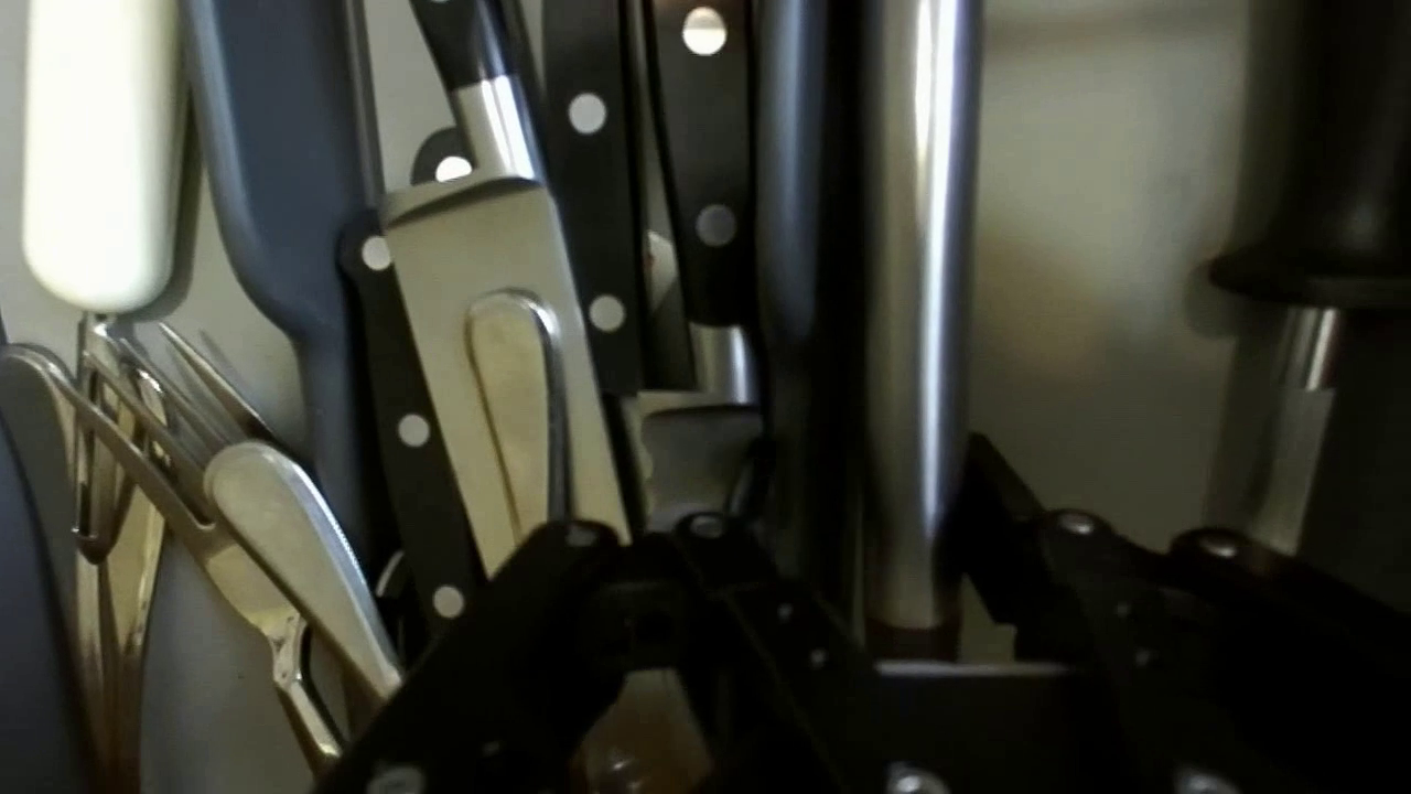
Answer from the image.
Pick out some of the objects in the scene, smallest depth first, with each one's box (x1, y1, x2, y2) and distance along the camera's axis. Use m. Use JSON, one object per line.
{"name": "silver metal tube", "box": [862, 0, 982, 632], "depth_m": 0.122}
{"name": "black handled knife", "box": [646, 0, 756, 328], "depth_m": 0.146}
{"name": "black handled knife", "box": [541, 0, 643, 396], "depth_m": 0.156}
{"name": "dark gray utensil handle", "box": [181, 0, 385, 570], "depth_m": 0.159}
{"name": "white handled utensil", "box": [22, 0, 186, 313], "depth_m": 0.167}
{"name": "black handled knife", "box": [340, 212, 486, 639], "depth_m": 0.180}
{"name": "silver fork", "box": [0, 334, 341, 771], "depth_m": 0.206}
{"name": "dark gray utensil handle", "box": [0, 382, 96, 792], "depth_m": 0.235}

